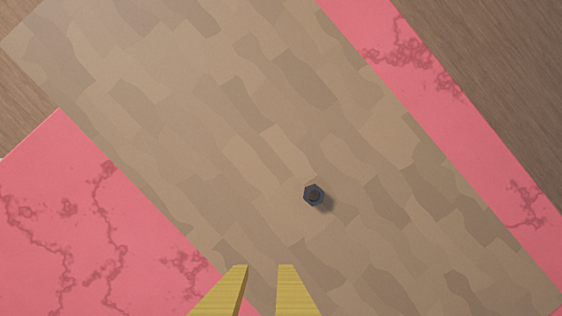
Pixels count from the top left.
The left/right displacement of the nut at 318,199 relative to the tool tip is 37 millimetres right.
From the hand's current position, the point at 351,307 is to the right.
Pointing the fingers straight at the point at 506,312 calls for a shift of 210 millimetres right and 102 millimetres down.
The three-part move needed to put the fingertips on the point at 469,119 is 168 millimetres right, 72 millimetres up and 131 millimetres forward.
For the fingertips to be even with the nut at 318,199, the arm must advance 118 millimetres.
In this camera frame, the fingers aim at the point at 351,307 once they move down.
